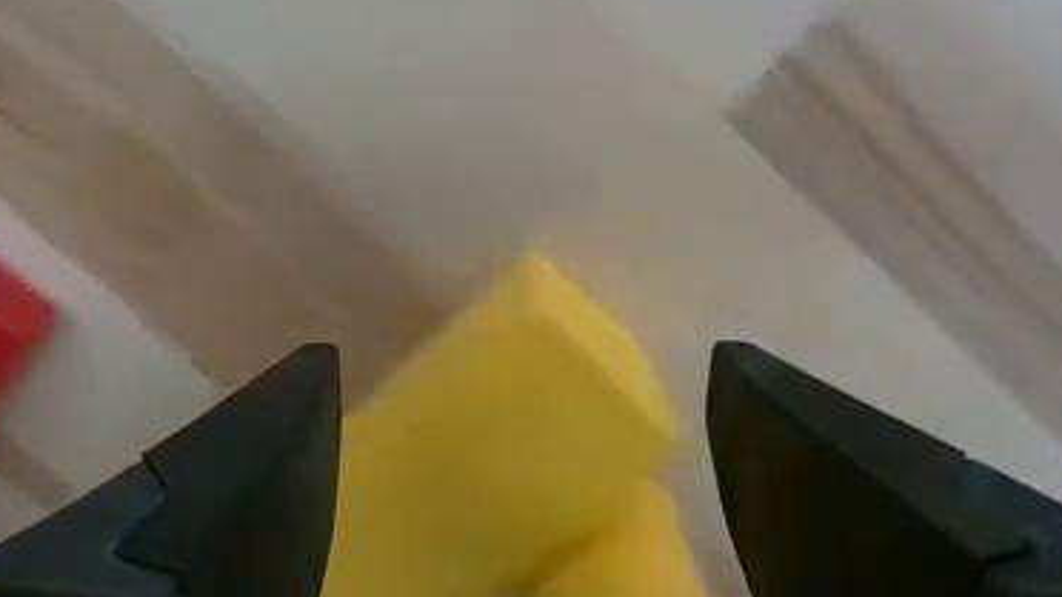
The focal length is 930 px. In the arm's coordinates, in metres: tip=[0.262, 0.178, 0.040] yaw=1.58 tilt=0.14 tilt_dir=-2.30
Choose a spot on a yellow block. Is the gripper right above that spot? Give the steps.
Yellow block: at (512, 432)
Spot straight below the gripper: (525, 333)
Gap right in the image ≈ -0.001 m
Gap up in the image ≈ -0.014 m
Image right, in the arm's axes = (cos(yaw), sin(yaw)) = (cos(1.58), sin(1.58)) = (-0.009, 1.000)
Image up, in the arm's axes = (-sin(yaw), cos(yaw)) = (-1.000, -0.009)
Move = gap right × image right + gap up × image up = -0.001 × (-0.009, 1.000) + (-0.014) × (-1.000, -0.009) = (0.014, -0.001) m
Target = tip + move = (0.262, 0.178) + (0.014, -0.001) = (0.276, 0.177) m
Length of the move = √(0.014² + (-0.001)²) = 0.014 m
Lined up (within 0.02 m)? 0.014 < 0.02, so yes
